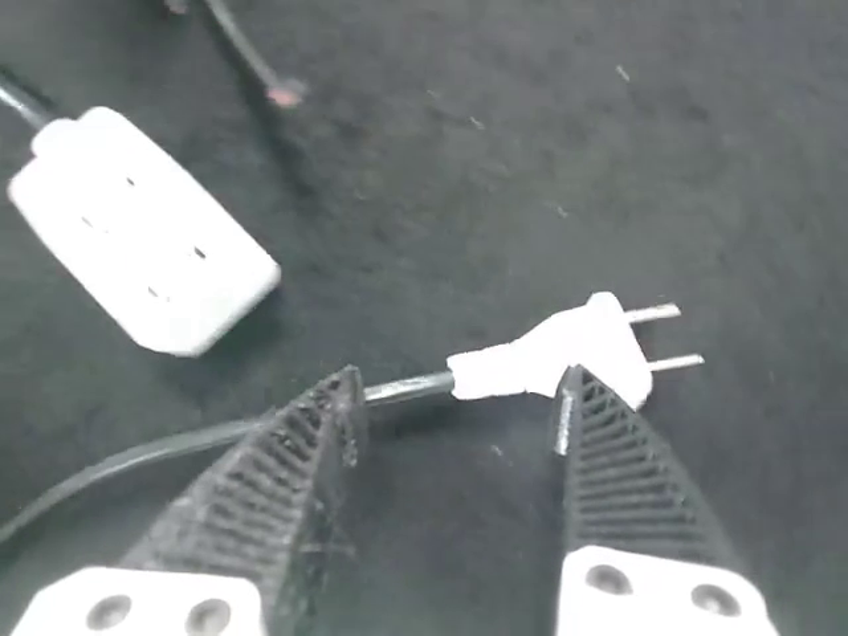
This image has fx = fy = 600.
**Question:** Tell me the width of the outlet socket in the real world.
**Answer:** 3cm

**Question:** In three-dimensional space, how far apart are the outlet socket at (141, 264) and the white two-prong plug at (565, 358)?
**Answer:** 9cm

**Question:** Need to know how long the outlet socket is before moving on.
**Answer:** 6cm

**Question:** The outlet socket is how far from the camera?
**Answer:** 12cm

